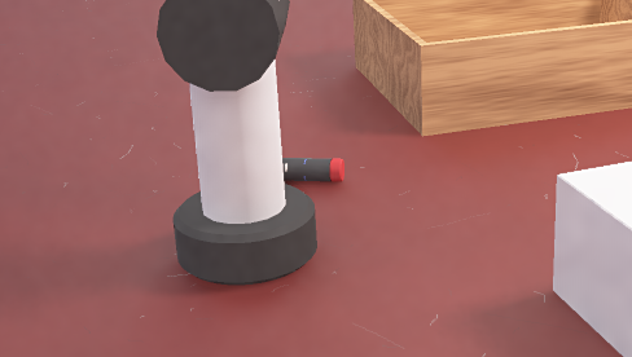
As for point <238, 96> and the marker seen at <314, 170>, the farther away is the marker seen at <314, 170>.
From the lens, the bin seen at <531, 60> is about 869 mm away.
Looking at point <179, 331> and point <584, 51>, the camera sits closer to point <179, 331>.
